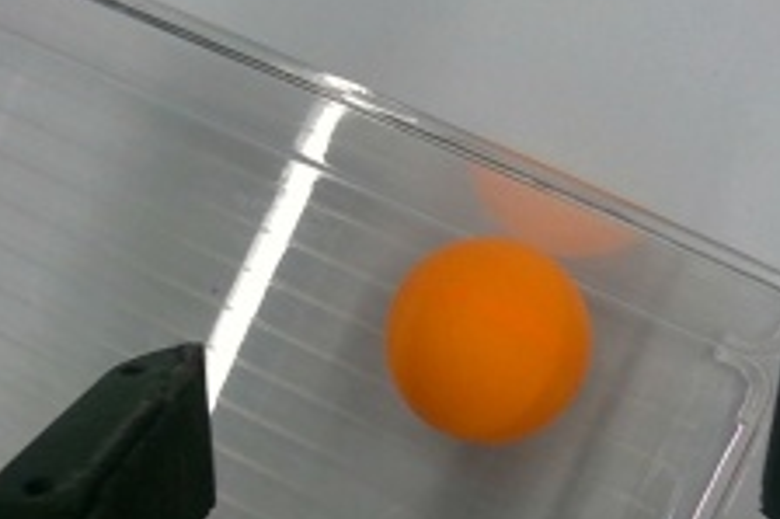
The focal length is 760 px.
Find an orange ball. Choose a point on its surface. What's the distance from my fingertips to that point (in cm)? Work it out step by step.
Where the fingertips would meet: at (493, 384), depth: about 11.2 cm
Orange ball: at (489, 339), depth: about 13.2 cm
Forward = object depth - fingertip depth = 13.2 - 11.2 = 2.0 cm
Right of the fingertips: about 0.1 cm
Down from the fingertips: about -0.7 cm
Straight-line distance = sqrt(forward^2 + right^2 + down^2) = sqrt(2.0^2 + 0.1^2 + (-0.7)^2) = 2.1 cm
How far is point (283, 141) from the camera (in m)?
0.18
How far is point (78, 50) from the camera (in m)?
0.19
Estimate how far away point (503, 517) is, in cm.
17.2
